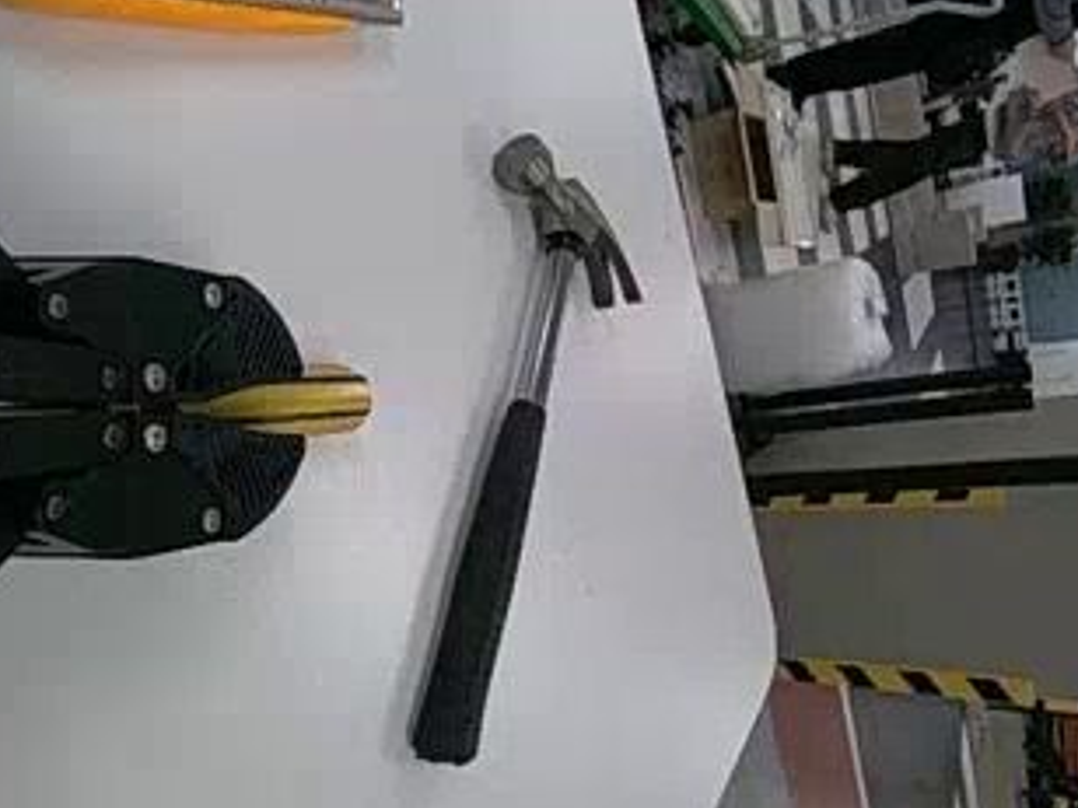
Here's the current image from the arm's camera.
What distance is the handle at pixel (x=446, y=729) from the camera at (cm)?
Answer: 25 centimeters.
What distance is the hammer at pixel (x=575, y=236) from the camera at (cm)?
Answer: 34 centimeters.
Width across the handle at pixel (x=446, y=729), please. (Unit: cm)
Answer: 2 centimeters.
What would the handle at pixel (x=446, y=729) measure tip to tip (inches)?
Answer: 5 inches.
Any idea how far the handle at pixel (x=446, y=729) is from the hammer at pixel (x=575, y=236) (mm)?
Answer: 210 millimeters.
